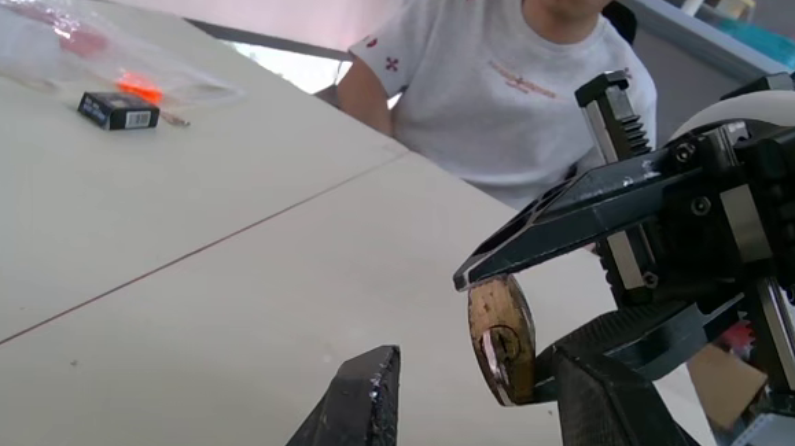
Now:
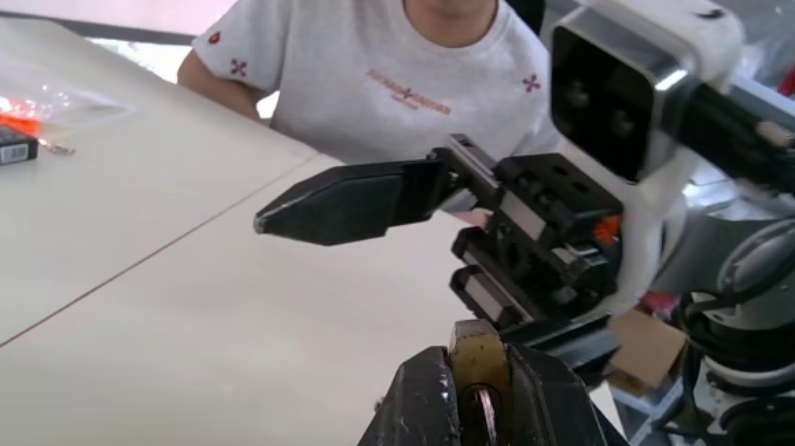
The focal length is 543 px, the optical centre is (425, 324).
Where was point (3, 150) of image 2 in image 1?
[129, 114]
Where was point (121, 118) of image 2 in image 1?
[231, 99]
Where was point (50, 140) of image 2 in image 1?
[169, 112]
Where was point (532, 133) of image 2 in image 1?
hidden
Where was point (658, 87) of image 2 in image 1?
out of view
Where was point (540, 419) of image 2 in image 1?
on the gripper
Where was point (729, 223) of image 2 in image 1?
out of view
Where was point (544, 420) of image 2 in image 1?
on the gripper
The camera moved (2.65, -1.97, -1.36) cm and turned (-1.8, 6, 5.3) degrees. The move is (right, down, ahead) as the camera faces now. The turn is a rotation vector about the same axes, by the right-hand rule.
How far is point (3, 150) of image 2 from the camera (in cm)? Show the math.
In image 1: (129, 114)
Lens distortion: too large to triangulate
Depth ≈ 37.1 cm
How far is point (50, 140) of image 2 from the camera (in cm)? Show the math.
In image 1: (169, 112)
Lens distortion: too large to triangulate
Depth ≈ 42.9 cm
